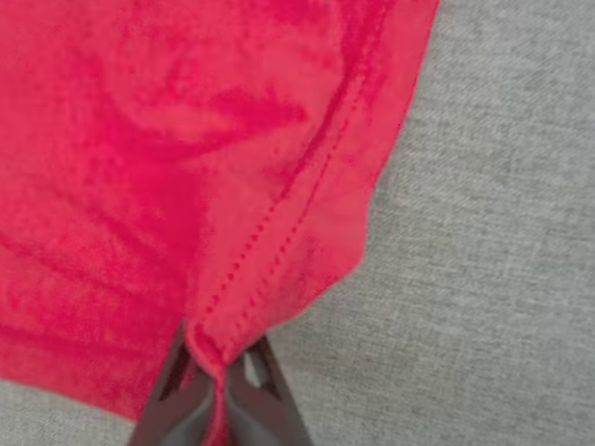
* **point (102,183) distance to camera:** 13 centimeters.
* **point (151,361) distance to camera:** 13 centimeters.
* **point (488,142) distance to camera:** 14 centimeters.
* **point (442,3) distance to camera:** 14 centimeters.
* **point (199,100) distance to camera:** 13 centimeters.
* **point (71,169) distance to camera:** 13 centimeters.
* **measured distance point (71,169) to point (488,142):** 10 centimeters.
